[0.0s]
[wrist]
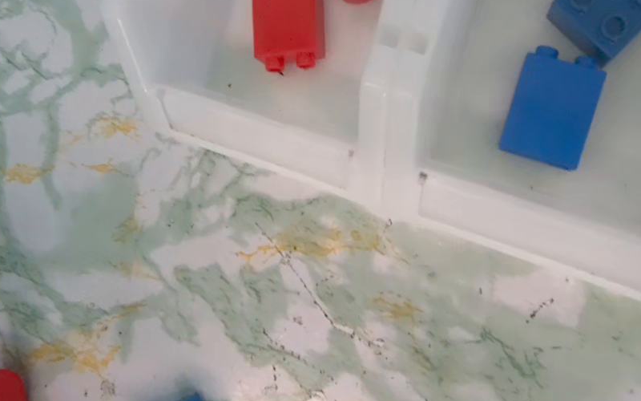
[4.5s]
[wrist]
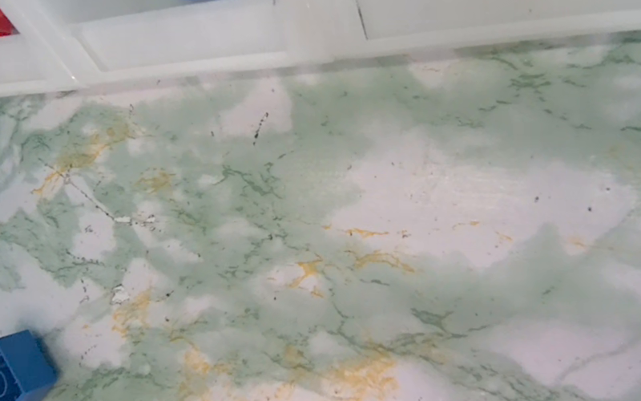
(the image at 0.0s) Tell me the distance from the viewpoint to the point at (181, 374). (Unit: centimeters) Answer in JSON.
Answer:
{"answer_cm": 29.1}
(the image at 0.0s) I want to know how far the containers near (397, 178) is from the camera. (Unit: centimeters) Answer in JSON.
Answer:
{"answer_cm": 20.9}
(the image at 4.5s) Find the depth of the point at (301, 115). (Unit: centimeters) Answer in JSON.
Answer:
{"answer_cm": 23.5}
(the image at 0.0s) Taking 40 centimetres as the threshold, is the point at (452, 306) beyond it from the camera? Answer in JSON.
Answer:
{"answer": false}
